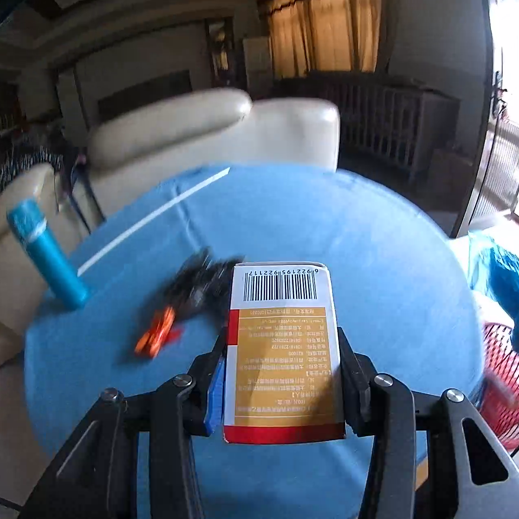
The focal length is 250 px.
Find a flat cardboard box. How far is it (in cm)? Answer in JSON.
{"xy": [285, 352], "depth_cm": 9.5}
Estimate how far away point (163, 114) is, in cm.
56.5
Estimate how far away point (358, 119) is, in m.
1.94
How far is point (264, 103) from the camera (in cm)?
74.2
